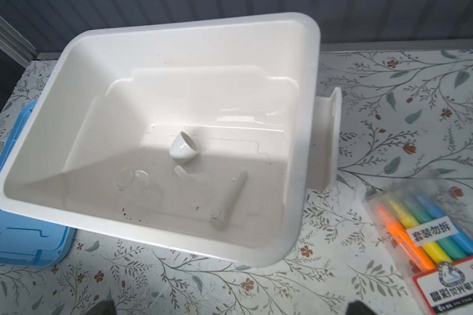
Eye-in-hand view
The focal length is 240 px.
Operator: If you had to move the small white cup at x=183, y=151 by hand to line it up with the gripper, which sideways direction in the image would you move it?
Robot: right
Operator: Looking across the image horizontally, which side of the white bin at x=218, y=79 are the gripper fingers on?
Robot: right
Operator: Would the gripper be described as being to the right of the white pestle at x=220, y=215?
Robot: yes
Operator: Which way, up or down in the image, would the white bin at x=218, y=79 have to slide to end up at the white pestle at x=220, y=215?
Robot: down
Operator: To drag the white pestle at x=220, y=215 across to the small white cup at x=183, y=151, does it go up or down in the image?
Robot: up
